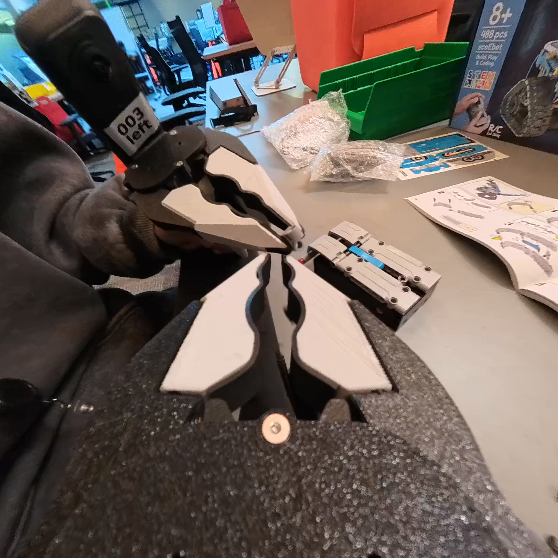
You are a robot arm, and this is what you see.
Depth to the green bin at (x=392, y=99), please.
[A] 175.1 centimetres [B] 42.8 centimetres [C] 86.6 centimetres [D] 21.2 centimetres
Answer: [B] 42.8 centimetres
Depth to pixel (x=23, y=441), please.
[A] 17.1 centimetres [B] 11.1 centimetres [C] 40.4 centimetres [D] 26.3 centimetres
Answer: [A] 17.1 centimetres
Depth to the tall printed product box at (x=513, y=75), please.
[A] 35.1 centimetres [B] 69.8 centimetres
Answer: [A] 35.1 centimetres
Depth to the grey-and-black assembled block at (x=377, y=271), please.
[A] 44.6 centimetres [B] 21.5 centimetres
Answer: [B] 21.5 centimetres
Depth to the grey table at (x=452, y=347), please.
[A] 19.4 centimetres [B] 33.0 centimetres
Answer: [A] 19.4 centimetres
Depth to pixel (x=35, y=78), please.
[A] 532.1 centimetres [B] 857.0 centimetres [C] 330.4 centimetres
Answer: [C] 330.4 centimetres
